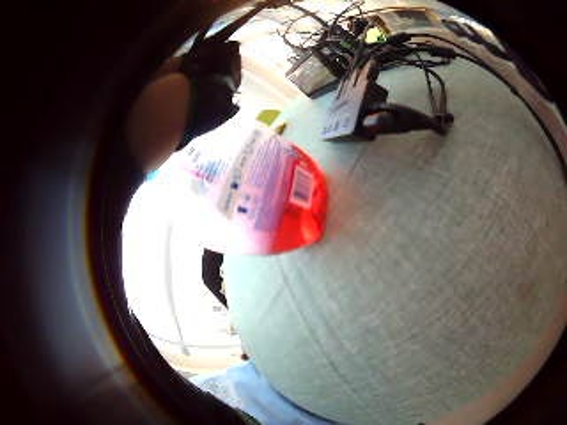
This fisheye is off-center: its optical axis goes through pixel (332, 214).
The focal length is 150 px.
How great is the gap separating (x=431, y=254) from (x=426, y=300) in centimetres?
2.4

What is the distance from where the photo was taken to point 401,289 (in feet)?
0.223

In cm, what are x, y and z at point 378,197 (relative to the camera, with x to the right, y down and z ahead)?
(3.1, -1.1, 9.5)

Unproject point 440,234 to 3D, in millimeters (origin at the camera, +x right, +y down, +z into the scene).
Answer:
(56, 11, 61)

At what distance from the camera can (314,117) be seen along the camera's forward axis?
8.90 inches

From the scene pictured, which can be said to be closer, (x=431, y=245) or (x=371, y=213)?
(x=431, y=245)

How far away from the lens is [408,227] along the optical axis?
7.5 cm

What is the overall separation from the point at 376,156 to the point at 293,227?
8.1 centimetres

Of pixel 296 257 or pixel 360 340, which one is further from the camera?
pixel 296 257

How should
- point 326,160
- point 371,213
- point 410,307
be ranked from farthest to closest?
point 326,160 → point 371,213 → point 410,307

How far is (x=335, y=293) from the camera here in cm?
10.0

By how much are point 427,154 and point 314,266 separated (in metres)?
0.123

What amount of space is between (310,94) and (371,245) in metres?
0.356

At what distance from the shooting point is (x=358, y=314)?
0.082 m

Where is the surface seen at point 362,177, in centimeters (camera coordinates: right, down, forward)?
(2.3, -2.8, 10.7)

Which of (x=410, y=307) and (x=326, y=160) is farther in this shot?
(x=326, y=160)

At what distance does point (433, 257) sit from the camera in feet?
0.199

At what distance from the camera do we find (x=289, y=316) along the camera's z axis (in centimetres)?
12.7

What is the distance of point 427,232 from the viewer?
0.218 ft

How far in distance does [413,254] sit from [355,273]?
42 mm

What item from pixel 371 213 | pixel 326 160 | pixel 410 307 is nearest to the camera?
pixel 410 307

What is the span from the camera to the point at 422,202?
72mm

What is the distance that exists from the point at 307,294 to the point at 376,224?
90 mm
